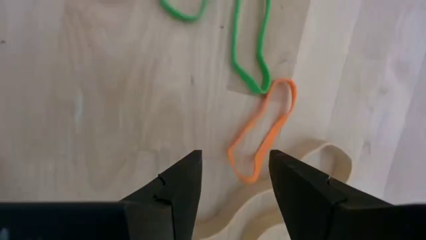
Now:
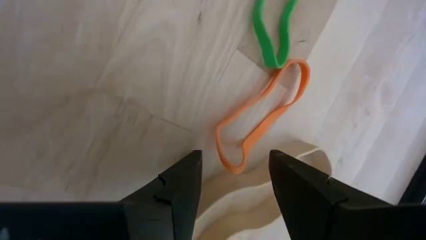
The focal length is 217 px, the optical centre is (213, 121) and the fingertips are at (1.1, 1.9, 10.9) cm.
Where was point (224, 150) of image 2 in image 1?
[238, 166]
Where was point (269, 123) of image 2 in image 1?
[275, 132]
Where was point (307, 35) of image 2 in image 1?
[285, 55]
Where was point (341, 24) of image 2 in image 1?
[319, 31]
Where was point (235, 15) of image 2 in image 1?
[218, 66]
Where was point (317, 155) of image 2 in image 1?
[330, 147]
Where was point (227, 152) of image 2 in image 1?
[241, 167]
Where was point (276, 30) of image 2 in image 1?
[255, 63]
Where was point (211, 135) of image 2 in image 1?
[226, 158]
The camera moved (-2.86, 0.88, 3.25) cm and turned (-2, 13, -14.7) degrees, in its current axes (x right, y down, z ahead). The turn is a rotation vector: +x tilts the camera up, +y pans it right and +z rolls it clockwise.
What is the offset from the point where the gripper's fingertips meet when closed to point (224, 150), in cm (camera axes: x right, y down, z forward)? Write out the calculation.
Match in image 1: (238, 166)
Lens distortion: small
Without the rotation = (238, 166) rotated by (2, -13, 14.7) degrees = (178, 157)
Parallax in x = 178 − 224 = -46 px
Pixels from centre = 178 − 213 = -35 px
Depth = (focal length × move right − pixels from centre × move ahead) ÷ parallax = (217 × (-2.86) − (-35) × 3.25) ÷ (-46) = (-620.62 − (-113.75)) ÷ (-46) = -506.87 ÷ (-46) = 11.0 cm
Right of the camera = (x − centre x) × depth ÷ focal length = (224 − 213) × 11.0 ÷ 217 = 0.6 cm
Down from the camera = (y − centre y) × depth ÷ focal length = (150 − 121) × 11.0 ÷ 217 = 1.5 cm
Offset = (right, down, depth) − fingertips = (0.6, 1.5, 11.0) − (1.1, 1.9, 10.9) = (-0.5, -0.4, 0.1) cm
Between the fingers? yes
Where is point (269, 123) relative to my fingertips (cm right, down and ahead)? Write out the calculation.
Match in image 1: (275, 132)
Lens distortion: small
Without the rotation = (275, 132) rotated by (2, -13, 14.7) degrees = (221, 133)
Parallax in x = 221 − 269 = -48 px
Pixels from centre = 221 − 213 = 8 px
Depth = (focal length × move right − pixels from centre × move ahead) ÷ parallax = (217 × (-2.86) − 8 × 3.25) ÷ (-48) = (-620.62 − 26) ÷ (-48) = -646.62 ÷ (-48) = 13.5 cm
Right of the camera = (x − centre x) × depth ÷ focal length = (269 − 213) × 13.5 ÷ 217 = 3.5 cm
Down from the camera = (y − centre y) × depth ÷ focal length = (123 − 121) × 13.5 ÷ 217 = 0.1 cm
Offset = (right, down, depth) − fingertips = (3.5, 0.1, 13.5) − (1.1, 1.9, 10.9) = (2.4, -1.8, 2.6) cm
Between the fingers? no
